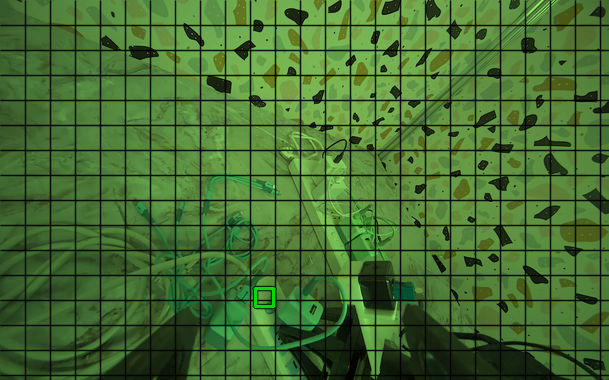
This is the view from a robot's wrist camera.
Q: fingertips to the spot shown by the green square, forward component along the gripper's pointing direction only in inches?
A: About 5.1 inches.
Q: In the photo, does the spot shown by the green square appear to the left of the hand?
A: Yes.
